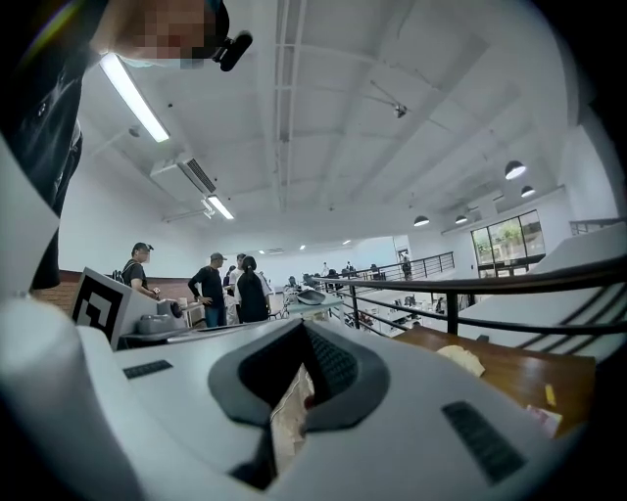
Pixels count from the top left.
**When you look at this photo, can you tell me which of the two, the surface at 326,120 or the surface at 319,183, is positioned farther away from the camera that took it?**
the surface at 319,183

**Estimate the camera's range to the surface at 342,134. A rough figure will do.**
8 feet

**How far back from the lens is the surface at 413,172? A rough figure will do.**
12 feet

